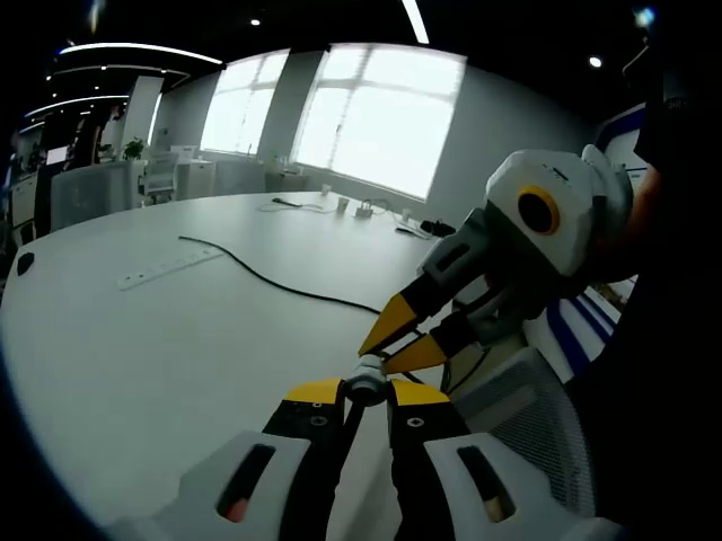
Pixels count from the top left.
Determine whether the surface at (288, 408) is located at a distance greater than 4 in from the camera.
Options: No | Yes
No

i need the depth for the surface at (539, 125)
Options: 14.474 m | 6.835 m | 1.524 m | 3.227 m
1.524 m

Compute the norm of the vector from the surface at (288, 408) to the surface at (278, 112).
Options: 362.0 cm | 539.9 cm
362.0 cm

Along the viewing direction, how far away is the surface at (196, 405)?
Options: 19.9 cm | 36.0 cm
19.9 cm

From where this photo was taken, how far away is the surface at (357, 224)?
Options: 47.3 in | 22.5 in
47.3 in

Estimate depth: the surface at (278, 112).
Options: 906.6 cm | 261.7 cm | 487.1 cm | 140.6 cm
261.7 cm

